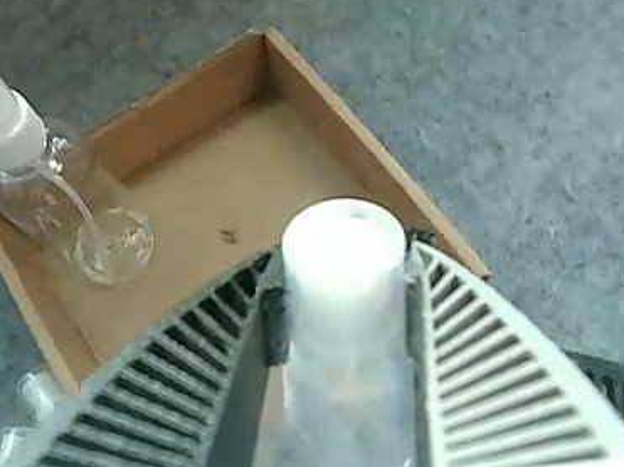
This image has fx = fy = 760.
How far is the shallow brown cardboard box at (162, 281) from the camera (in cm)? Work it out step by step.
Actual span ≈ 15.2 cm
Endpoints: (46, 357), (378, 143)
Span in the image = √((378 - 46)² + (357 - 143)²) = 395 px
Depth = focal length × actual span / span in the image = 760 × 15.2 / 395 = 29.2 cm
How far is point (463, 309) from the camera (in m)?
0.110
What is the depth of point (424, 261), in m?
0.125
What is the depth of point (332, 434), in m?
0.136
